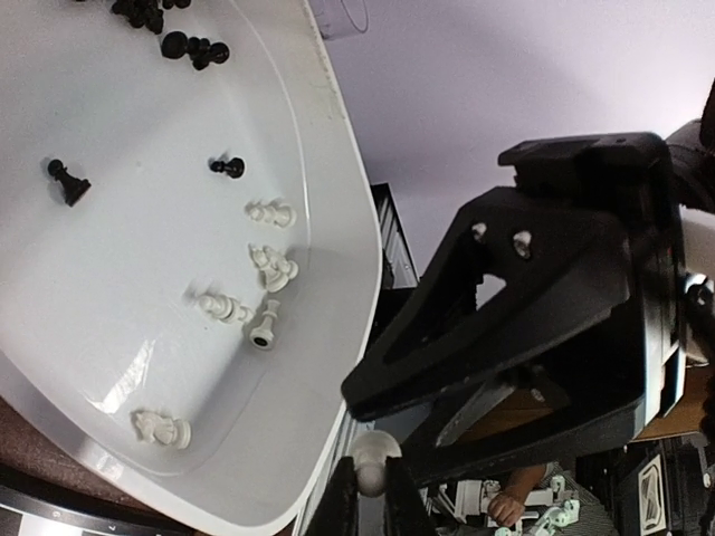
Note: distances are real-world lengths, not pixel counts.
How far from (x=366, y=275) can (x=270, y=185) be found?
11.2cm

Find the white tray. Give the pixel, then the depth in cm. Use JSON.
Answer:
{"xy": [324, 169], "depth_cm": 30.5}

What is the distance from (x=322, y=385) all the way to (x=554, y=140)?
203 millimetres

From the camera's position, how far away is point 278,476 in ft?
0.608

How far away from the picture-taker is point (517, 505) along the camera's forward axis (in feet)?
2.493

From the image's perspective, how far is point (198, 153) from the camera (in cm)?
23.1

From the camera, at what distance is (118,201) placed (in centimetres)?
17.2

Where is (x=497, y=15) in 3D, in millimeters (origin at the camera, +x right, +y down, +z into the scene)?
(159, -323, 365)

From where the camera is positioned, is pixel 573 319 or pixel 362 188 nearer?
pixel 573 319

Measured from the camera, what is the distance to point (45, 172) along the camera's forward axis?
0.129 metres

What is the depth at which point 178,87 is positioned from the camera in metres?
0.210

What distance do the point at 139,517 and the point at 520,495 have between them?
0.926 metres

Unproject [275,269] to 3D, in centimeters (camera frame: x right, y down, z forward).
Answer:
(-7.3, -0.8, 29.4)

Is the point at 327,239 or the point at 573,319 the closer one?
the point at 573,319

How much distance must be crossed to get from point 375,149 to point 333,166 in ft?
0.873

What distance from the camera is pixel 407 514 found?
0.065 metres

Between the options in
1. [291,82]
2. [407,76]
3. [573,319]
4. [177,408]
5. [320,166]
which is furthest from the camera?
[407,76]

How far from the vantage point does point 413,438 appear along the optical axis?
0.122m
